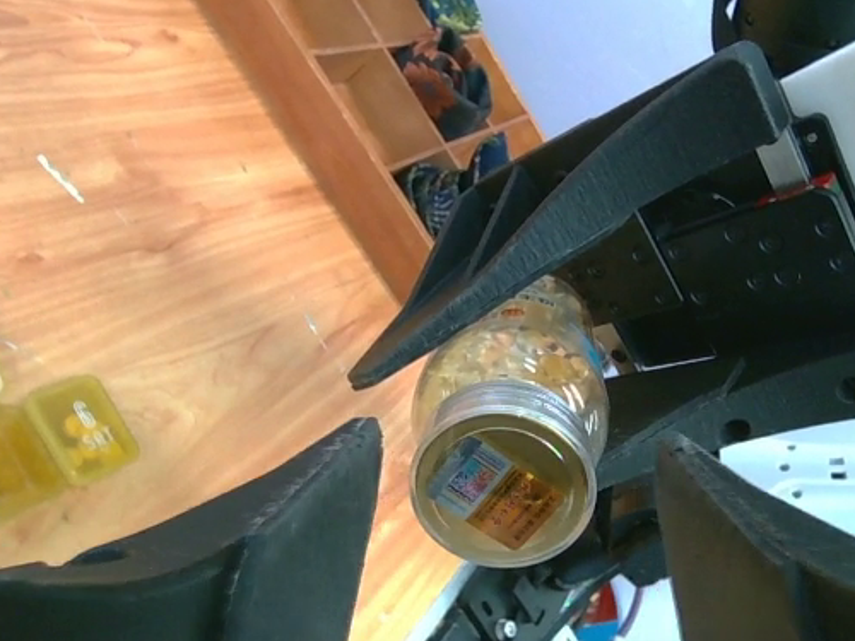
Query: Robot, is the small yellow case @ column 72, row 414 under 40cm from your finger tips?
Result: Yes.
